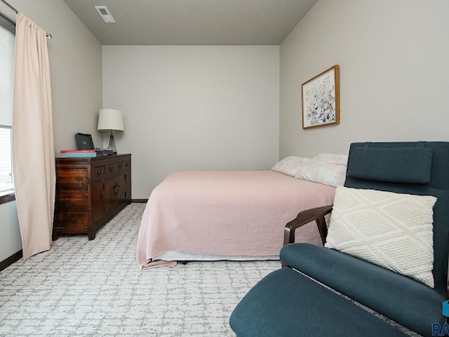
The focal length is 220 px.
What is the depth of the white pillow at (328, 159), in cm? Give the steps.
Edges: (314, 156), (347, 162)
True size ≈ 35.4 cm
Size in pixels = √((347 - 314)² + (162 - 156)²) = 34 px
Depth = focal length · true size / size in pixels = 220 · 35.4 / 34 = 229.1 cm
